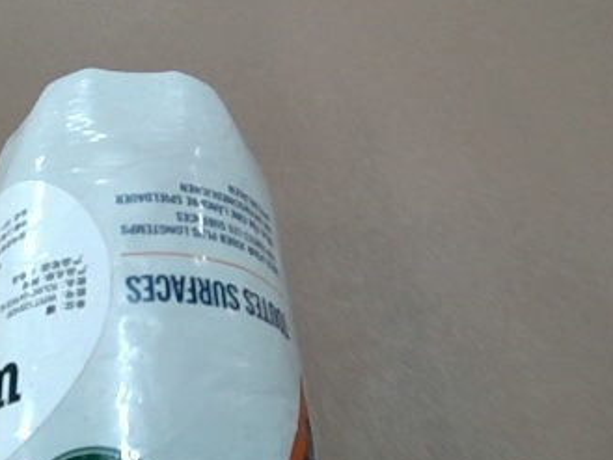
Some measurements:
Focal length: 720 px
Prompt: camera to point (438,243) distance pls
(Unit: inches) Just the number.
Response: 8.7

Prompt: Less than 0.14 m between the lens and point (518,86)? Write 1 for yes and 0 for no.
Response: 0

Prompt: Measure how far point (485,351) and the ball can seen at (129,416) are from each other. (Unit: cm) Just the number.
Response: 11.6

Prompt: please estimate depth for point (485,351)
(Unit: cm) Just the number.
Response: 20.1

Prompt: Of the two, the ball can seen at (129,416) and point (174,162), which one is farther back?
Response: point (174,162)

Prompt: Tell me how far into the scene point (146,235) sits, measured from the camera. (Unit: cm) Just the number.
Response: 13.1

